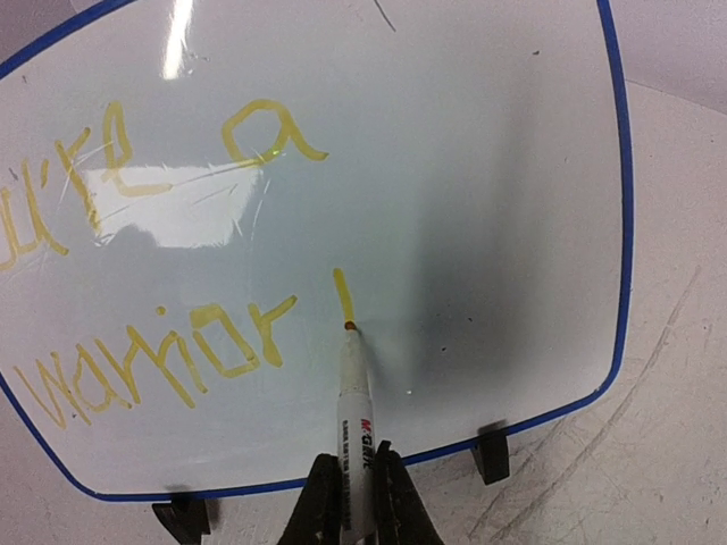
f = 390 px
- Please tell me the depth of the point at (490, 100) as seen from the camera. Give it in centimeters. Roughly is fine. Just the number.
= 11
- Tell me how far into the scene the point at (416, 152) sits, measured from the camera. Give it in centimeters. Roughly is fine. Just the number.
= 11
- what depth is the point at (634, 91) at
Give it in centimeters. Roughly is fine. Just the number.
= 32
- Distance from camera: which is greater, the point at (111, 399) or the point at (382, 18)?
= point at (111, 399)
- What distance separates the point at (282, 422) from the camera in centimeters? Roughly is fine. Just the number.
= 15
- distance camera the point at (163, 402)
Give it in centimeters. Roughly is fine. Just the number.
= 14
- Checking: how far is the point at (490, 100) from the point at (282, 422) in centimeters? Roughly is fine. Just the number.
= 14
